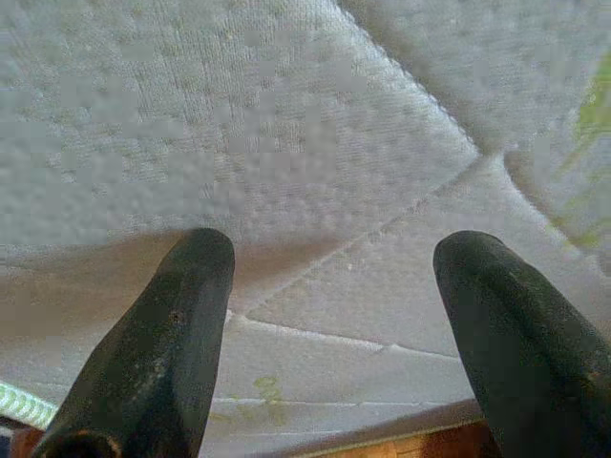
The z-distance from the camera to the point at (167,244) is 11 centimetres.
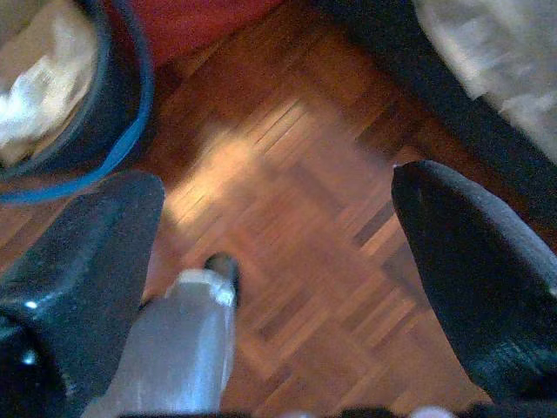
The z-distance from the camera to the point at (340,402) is 64 centimetres.
